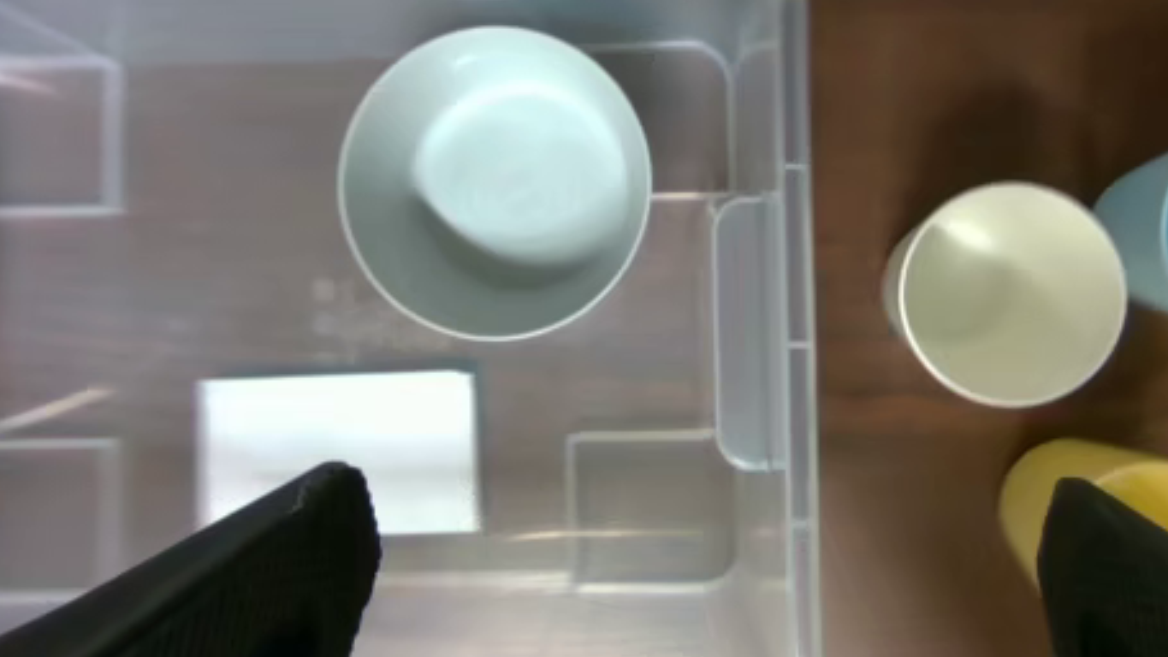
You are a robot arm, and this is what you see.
What does the cup at (x=1002, y=291) measure across?
=> 81 mm
